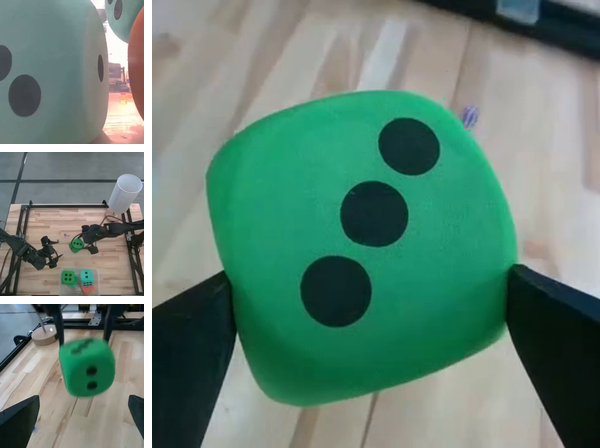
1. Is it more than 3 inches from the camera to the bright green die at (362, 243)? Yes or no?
Yes
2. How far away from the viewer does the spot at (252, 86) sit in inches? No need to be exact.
Approximately 15 inches
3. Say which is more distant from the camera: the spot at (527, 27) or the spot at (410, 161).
The spot at (527, 27)
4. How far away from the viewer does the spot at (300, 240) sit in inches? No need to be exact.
Approximately 4 inches
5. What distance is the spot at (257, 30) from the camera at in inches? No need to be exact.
Approximately 16 inches
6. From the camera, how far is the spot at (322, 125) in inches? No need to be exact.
Approximately 4 inches
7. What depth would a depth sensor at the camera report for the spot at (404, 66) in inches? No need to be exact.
Approximately 17 inches
